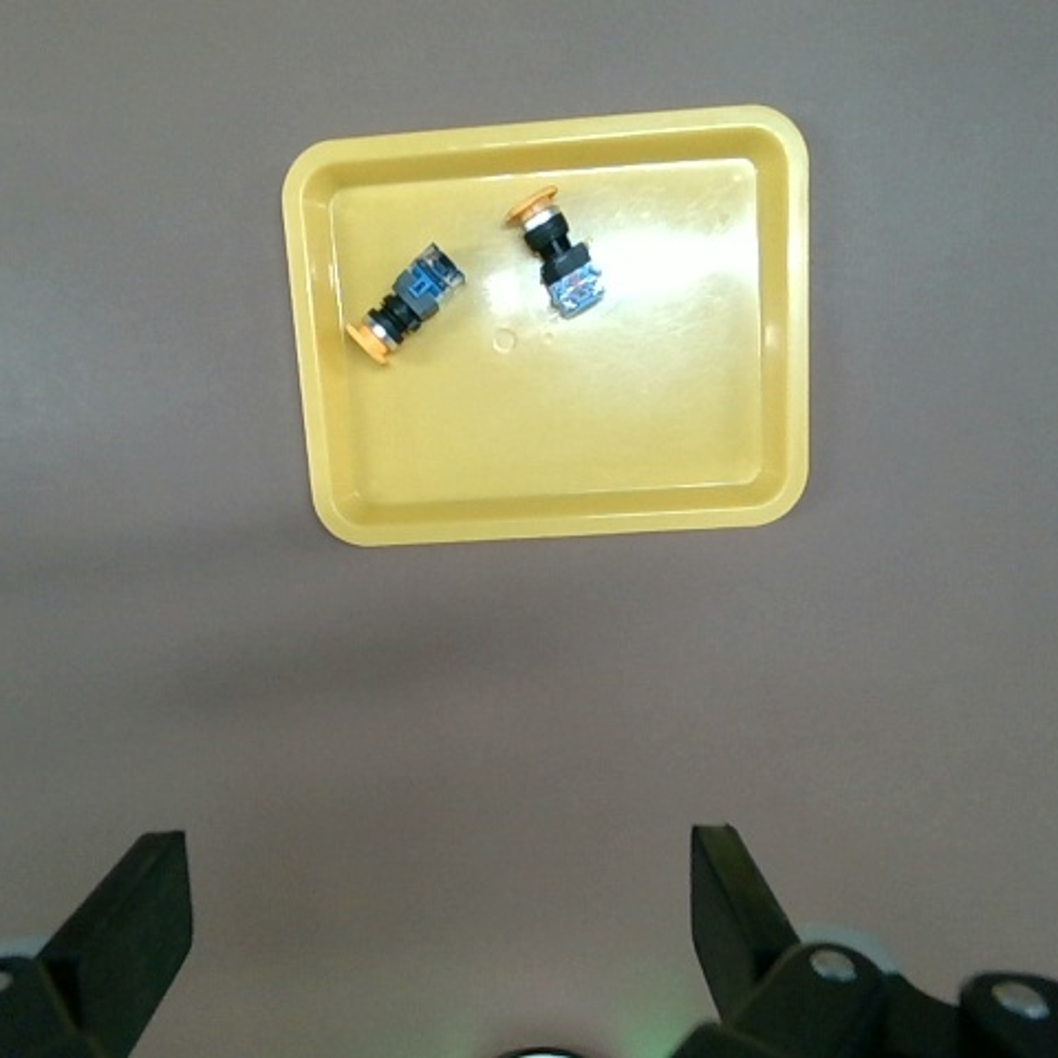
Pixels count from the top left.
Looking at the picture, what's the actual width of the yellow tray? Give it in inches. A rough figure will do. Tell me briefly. 13 inches or so.
